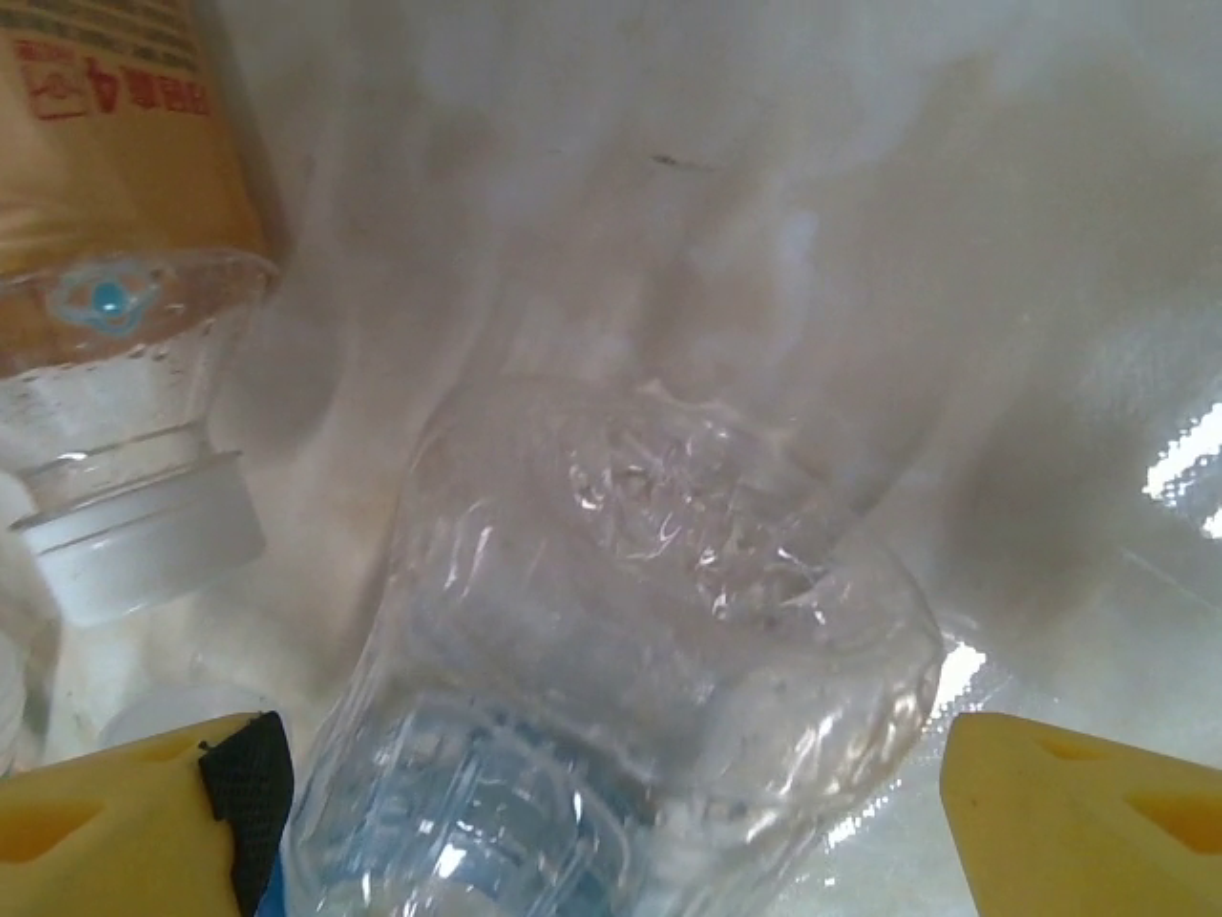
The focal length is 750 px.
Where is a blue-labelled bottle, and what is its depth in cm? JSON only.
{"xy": [631, 650], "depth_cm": 12.8}
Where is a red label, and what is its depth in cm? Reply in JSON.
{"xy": [115, 172], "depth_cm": 9.4}
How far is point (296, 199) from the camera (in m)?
0.131
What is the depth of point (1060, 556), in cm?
10.3
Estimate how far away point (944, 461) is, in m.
0.105
